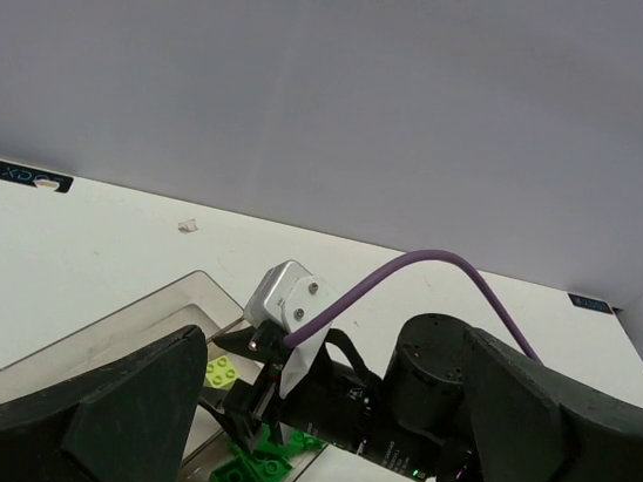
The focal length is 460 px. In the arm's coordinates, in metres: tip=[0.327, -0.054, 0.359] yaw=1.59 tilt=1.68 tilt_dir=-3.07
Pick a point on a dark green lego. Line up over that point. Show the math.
Dark green lego: pixel (232, 480)
Going straight down, the gripper lands: below the image
Offset right in the image ~ 0.028 m
Offset up in the image ~ 0.086 m
Image right, in the arm's axes = (cos(yaw), sin(yaw)) = (cos(1.59), sin(1.59)) = (-0.019, 1.000)
Image up, in the arm's axes = (-sin(yaw), cos(yaw)) = (-1.000, -0.019)
Move = offset right * image right + offset up * image up = 0.028 * (-0.019, 1.000) + 0.086 * (-1.000, -0.019) = (-0.087, 0.026) m
Target = tip + move = (0.327, -0.054) + (-0.087, 0.026) = (0.240, -0.028) m
Length of the move = sqrt((-0.087)**2 + 0.026**2) = 0.091 m
Lined up to begin with (within 0.02 m)? 0.091 >= 0.02, so no
